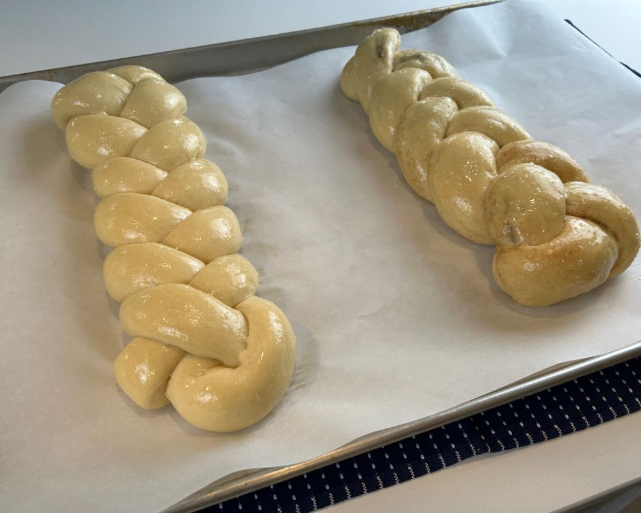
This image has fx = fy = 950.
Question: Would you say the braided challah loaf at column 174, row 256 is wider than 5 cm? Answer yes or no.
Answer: yes

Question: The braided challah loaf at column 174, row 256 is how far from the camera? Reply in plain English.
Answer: In camera coordinates, the braided challah loaf at column 174, row 256 has a depth of 58.8 cm.

